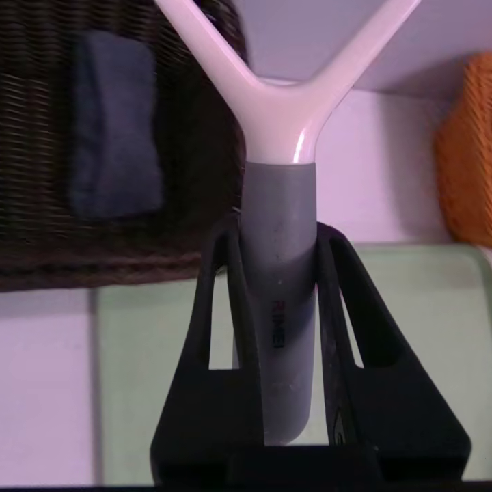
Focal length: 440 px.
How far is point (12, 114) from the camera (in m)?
0.330
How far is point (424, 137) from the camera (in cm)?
47.5
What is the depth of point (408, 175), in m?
0.458
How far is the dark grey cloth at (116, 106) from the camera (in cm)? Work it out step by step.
Physical size ≈ 12.1 cm
Edge pixels: (116, 36), (116, 217)
Apparent size = 217 − 36 = 181 px
Depth = focal length × physical size ÷ apparent size = 440 × 12.1 ÷ 181 = 29.4 cm
